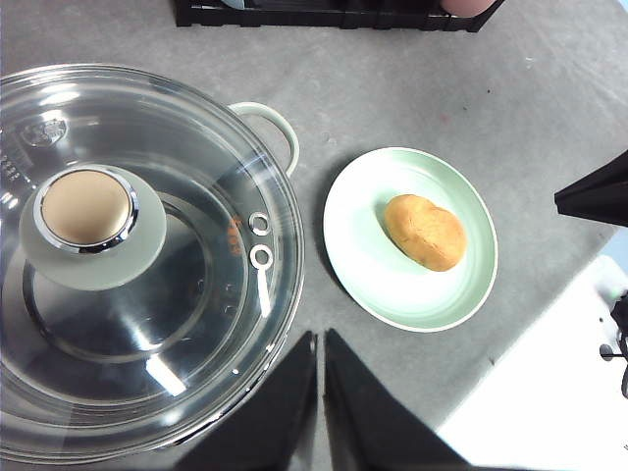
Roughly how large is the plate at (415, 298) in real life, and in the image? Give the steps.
Real span ≈ 20.3 cm
Edges: (410, 149), (410, 330)
Apparent span = 330 − 149 = 181 px
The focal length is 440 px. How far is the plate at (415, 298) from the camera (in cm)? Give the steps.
Distance from the camera = focal length × real span ÷ apparent span = 440 × 20.3 ÷ 181 = 49.3 cm
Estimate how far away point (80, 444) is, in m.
0.236
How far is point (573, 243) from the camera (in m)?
0.568
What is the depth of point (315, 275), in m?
0.455
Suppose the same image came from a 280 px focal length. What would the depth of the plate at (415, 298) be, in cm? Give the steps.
Distance from the camera = focal length × real span ÷ apparent span = 280 × 20.3 ÷ 181 = 31.4 cm
